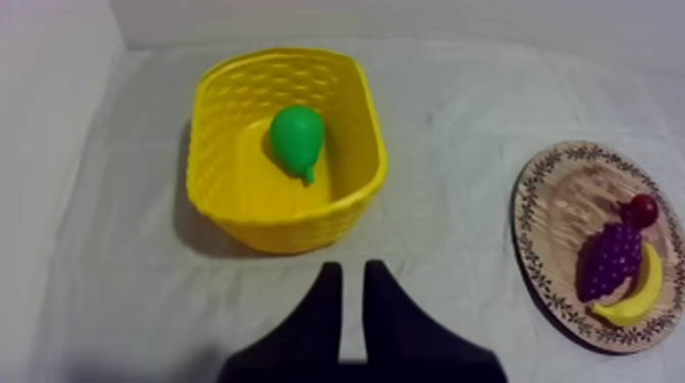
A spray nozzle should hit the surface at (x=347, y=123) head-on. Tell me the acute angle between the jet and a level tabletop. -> 15°.
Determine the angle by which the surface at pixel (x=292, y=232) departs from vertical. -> 7°.
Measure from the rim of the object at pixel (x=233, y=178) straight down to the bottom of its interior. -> 11.3 cm.
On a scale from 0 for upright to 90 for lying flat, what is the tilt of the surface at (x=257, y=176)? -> 90°.
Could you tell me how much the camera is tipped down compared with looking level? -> 59°.
